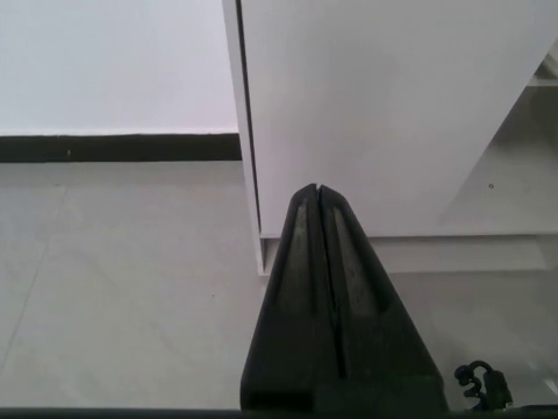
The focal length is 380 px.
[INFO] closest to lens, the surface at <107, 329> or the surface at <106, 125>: The surface at <107, 329>.
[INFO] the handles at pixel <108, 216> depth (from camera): Handles not found.
